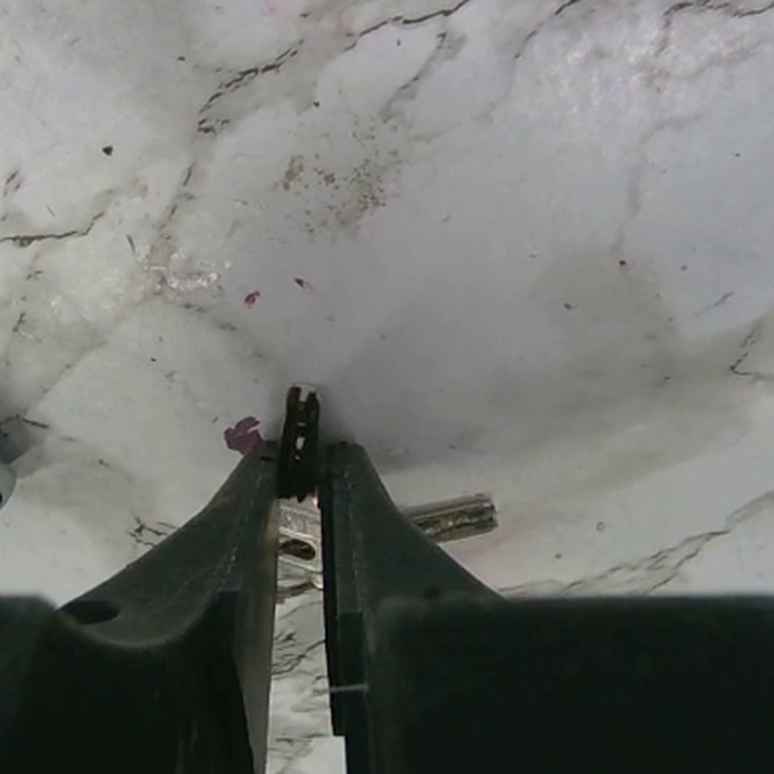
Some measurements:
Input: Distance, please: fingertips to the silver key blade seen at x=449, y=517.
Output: 30 millimeters, roughly.
